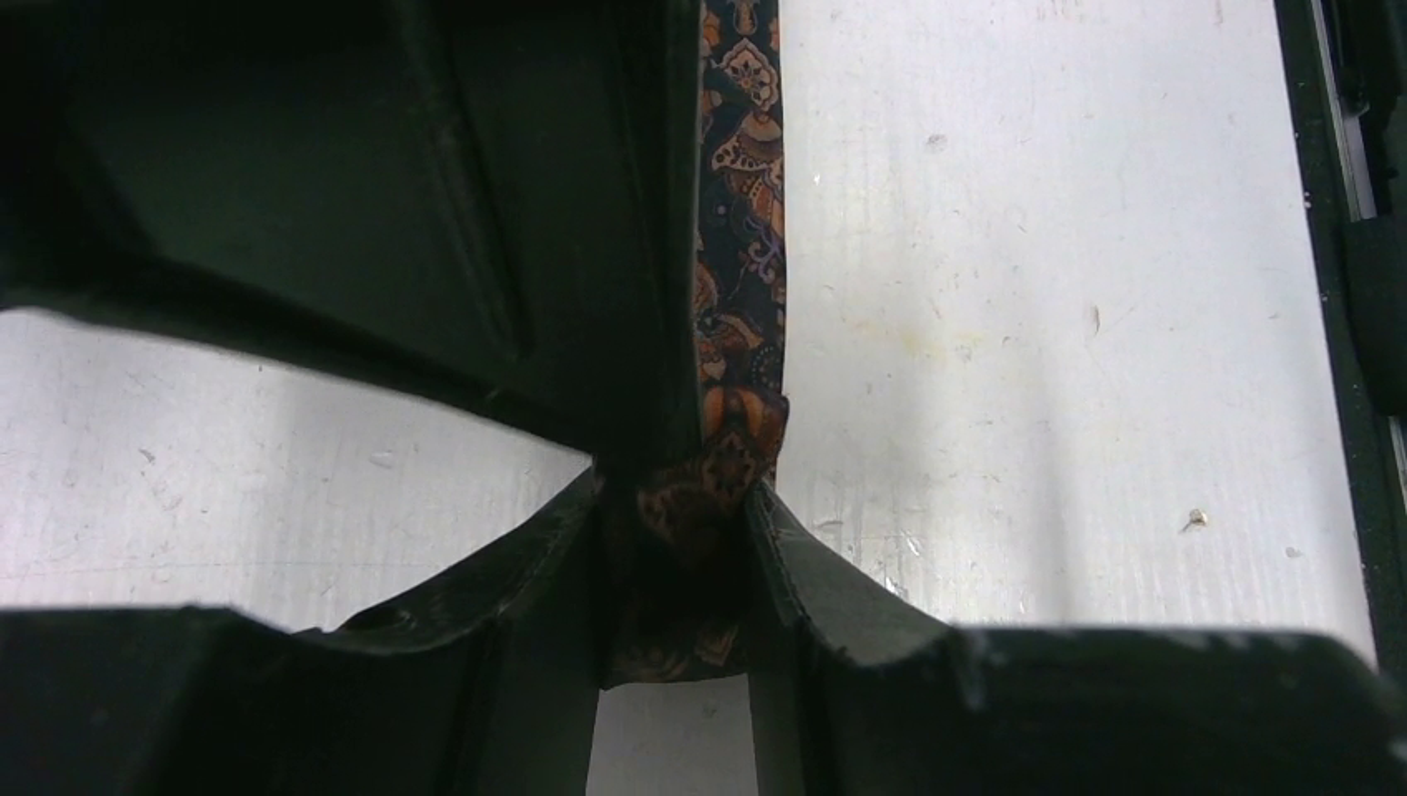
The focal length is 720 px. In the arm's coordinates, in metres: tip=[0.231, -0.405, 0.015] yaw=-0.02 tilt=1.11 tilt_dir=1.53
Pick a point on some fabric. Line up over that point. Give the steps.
Fabric: pixel (671, 526)
Going straight down, the gripper lands at: (675, 488)
Gap right in the picture ≈ -0.001 m
Gap up in the picture ≈ -0.009 m
Picture right, in the arm's axes = (cos(yaw), sin(yaw)) = (cos(-0.02), sin(-0.02)) = (1.000, -0.020)
Picture up, in the arm's axes = (-sin(yaw), cos(yaw)) = (0.020, 1.000)
Move = gap right × picture right + gap up × picture up = -0.001 × (1.000, -0.020) + (-0.009) × (0.020, 1.000) = (-0.001, -0.009) m
New position = tip + move = (0.231, -0.405) + (-0.001, -0.009) = (0.230, -0.414) m
Distance to move = √((-0.001)² + (-0.009)²) = 0.009 m
Lined up before the move (within 0.02 m)? 0.009 < 0.02, so yes
